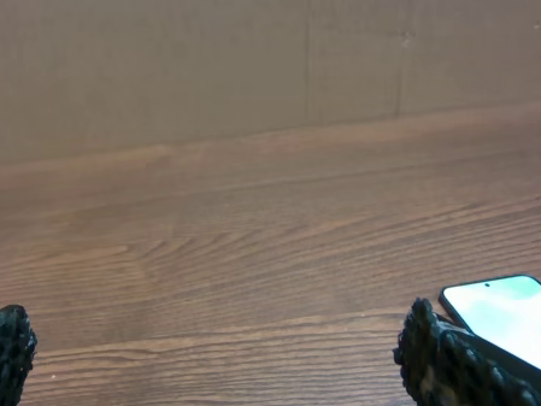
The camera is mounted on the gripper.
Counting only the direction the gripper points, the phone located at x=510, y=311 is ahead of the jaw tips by 5.5 inches.
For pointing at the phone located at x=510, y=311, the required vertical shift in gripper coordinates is down.
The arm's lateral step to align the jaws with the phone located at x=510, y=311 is 8.1 inches to the right.
